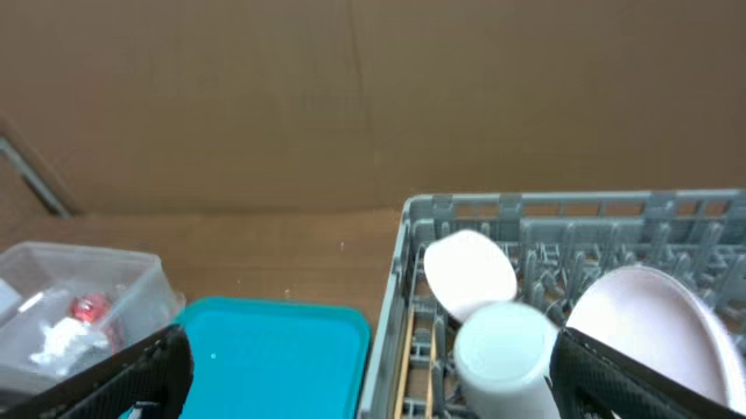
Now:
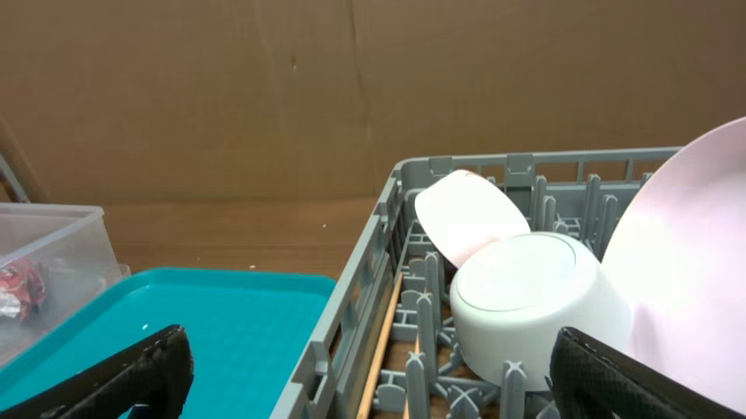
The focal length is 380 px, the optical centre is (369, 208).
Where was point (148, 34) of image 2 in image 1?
[163, 73]
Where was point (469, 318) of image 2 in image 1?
[468, 378]
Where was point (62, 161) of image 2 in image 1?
[91, 178]
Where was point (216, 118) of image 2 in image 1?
[234, 144]
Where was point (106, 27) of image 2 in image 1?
[122, 66]
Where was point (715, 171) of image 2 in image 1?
[642, 287]
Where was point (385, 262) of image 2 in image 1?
[402, 307]
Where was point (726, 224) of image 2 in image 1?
[646, 325]
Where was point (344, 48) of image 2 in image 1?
[351, 87]
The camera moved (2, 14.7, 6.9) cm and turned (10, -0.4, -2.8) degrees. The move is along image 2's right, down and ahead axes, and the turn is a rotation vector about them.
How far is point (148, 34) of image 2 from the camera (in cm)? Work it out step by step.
Match in image 1: (163, 73)
Lens distortion: small
With the camera's turn undone = (163, 73) rotated by (-10, 0.4, 2.8) degrees = (181, 135)
Parallax in y = 135 − 34 = 101 px
Pixels from centre = 135 − 208 = -73 px
Depth = (focal length × move down − pixels from centre × move ahead) / parallax = (380 × 14.7 − (-73) × 6.9) / 101 = (5586 − (-503.7)) / 101 = 6089.7 / 101 = 60.3 cm
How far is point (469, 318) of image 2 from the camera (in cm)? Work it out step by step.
Match in image 1: (468, 378)
Lens distortion: small
With the camera's turn undone = (468, 378) rotated by (-10, 0.4, 2.8) degrees = (470, 471)
Parallax in y = 471 − 318 = 153 px
Pixels from centre = 471 − 208 = 263 px
Depth = (focal length × move down − pixels from centre × move ahead) / parallax = (380 × 14.7 − 263 × 6.9) / 153 = (5586 − 1814.7) / 153 = 3771.3 / 153 = 24.6 cm
